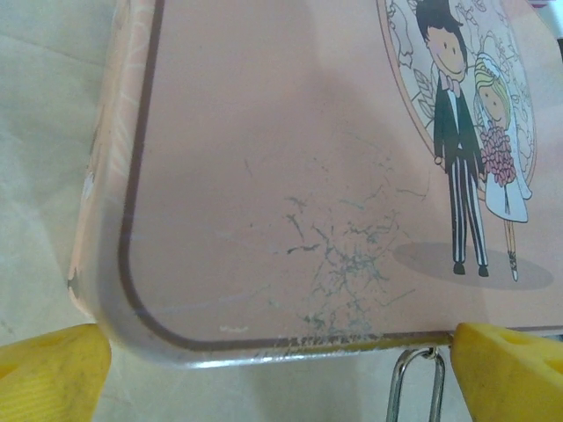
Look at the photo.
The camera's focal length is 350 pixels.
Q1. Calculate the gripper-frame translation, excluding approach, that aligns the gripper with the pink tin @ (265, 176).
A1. Left: 0.3 centimetres and up: 4.5 centimetres

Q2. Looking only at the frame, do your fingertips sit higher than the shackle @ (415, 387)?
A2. Yes

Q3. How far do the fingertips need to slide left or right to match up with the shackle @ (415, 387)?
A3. Right: 8.5 centimetres

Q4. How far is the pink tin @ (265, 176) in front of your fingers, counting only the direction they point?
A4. 0.8 centimetres

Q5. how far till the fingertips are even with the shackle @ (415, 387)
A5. 7.3 centimetres

